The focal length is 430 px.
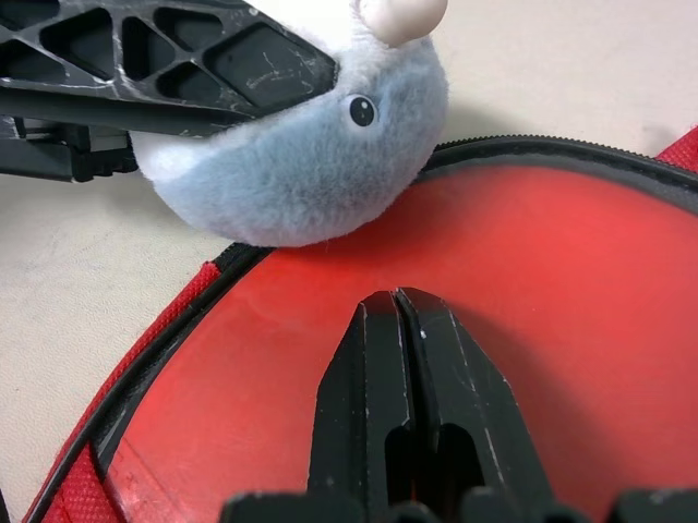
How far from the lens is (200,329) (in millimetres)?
109

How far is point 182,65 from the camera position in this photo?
0.076 metres

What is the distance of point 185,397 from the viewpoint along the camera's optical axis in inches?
3.98

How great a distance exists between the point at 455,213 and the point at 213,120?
0.065 metres

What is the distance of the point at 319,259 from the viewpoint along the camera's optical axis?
0.371 ft

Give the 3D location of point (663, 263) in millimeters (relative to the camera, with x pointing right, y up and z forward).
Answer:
(76, 0, 101)

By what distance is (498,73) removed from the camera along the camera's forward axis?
0.508 ft

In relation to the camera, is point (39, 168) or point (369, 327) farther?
point (39, 168)

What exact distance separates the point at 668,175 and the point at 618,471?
2.93 inches

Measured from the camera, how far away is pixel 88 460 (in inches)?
3.74

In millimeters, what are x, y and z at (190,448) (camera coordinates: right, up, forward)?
(-34, -42, 96)

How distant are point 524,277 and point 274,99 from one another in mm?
70

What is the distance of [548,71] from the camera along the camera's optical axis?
151 mm

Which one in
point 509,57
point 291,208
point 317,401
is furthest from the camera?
point 509,57

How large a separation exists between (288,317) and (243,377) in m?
0.018

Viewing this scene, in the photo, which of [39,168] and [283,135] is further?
[39,168]

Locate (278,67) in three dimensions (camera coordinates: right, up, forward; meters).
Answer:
(-0.012, 0.036, 0.079)

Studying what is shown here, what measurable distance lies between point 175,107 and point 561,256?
9.2 centimetres

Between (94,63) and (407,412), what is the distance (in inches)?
3.14

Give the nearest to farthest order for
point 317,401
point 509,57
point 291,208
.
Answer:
point 317,401 < point 291,208 < point 509,57

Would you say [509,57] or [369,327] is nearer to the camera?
[369,327]

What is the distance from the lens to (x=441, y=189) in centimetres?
11.8

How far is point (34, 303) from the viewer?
0.138 m
